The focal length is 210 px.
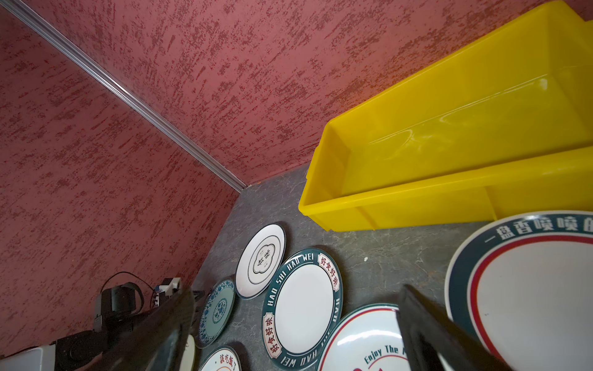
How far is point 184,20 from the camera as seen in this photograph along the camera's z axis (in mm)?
477

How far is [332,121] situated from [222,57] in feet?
1.015

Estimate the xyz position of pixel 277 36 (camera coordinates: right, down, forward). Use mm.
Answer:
(-32, -283, 434)

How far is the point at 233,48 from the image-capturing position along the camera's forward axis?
19.18 inches

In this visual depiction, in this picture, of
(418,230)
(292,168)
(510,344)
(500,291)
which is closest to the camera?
(510,344)

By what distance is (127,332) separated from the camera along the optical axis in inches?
18.39

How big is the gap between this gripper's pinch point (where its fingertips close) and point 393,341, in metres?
0.230

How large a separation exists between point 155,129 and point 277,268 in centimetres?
71.6

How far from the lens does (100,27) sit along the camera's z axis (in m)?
0.579

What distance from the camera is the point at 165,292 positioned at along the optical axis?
0.563 m

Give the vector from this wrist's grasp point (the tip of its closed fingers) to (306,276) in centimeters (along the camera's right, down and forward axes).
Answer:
(2.6, 11.9, 30.5)

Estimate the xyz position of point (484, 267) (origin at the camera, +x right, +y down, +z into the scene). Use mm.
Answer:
(212, 89, 229)

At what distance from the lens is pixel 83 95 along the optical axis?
0.685 metres

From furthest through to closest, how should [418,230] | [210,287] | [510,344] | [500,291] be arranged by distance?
[210,287]
[418,230]
[500,291]
[510,344]

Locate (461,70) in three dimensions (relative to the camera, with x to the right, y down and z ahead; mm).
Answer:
(274, -168, 335)

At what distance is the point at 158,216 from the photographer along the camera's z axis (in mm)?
766

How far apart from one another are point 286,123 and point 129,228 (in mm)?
625

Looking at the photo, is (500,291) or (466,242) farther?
(466,242)

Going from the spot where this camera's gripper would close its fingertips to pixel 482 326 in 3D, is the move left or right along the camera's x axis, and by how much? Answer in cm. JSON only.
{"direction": "right", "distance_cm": 18.7}

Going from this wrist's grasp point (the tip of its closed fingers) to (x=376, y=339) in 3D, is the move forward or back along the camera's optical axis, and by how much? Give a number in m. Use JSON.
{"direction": "forward", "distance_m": 0.163}

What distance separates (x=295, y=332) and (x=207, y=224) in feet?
2.135

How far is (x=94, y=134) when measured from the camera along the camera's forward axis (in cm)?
68.6

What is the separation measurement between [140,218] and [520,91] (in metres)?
1.007

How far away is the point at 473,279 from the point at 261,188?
0.676m

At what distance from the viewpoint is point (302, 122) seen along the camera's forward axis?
590 millimetres

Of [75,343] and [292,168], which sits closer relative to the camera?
[75,343]
